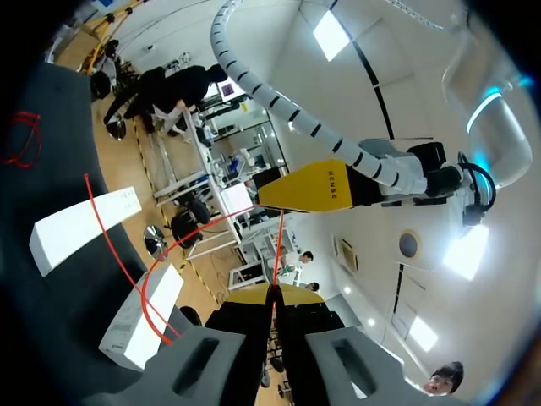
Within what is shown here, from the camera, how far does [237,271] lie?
3368mm

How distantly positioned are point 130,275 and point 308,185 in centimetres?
47.7

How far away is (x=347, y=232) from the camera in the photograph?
12.086 feet

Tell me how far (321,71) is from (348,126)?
989mm

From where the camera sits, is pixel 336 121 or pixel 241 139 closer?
pixel 336 121

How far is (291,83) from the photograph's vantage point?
329.3cm

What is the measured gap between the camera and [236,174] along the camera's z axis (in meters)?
3.096

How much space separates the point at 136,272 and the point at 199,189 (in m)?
2.766

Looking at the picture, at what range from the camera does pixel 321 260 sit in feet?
17.744

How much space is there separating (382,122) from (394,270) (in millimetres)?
2164

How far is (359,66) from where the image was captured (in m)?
1.354

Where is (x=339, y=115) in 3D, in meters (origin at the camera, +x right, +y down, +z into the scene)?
(0.966, -1.371, 2.302)

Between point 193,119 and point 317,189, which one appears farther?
point 193,119

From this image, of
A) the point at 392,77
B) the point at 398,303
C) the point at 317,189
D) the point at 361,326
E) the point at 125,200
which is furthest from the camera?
the point at 361,326

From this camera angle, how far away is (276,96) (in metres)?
0.066

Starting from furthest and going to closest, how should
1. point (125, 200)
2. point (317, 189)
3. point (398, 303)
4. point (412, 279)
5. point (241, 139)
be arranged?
point (241, 139)
point (398, 303)
point (412, 279)
point (125, 200)
point (317, 189)

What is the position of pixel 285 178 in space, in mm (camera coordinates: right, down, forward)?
(5, -15, 93)

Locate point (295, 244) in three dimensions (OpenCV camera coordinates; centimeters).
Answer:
(59.3, 107.9, 508.6)

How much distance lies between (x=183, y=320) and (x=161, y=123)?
2235 millimetres

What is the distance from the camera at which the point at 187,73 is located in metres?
1.090

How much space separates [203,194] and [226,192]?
3.368ft

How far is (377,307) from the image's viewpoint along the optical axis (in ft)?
9.975
